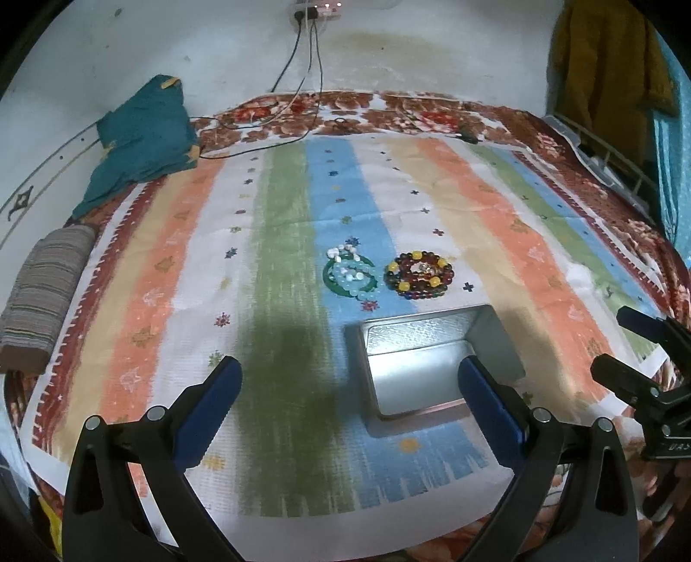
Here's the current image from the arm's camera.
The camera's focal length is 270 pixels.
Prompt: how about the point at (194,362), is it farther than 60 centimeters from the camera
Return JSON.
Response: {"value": false}

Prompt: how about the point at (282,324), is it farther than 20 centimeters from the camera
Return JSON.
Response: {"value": true}

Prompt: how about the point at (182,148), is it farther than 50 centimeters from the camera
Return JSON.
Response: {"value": true}

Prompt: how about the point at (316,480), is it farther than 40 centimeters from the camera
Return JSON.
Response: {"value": false}

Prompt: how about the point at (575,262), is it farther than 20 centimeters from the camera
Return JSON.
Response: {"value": true}

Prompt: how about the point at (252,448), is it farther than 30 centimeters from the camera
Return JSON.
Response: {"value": false}

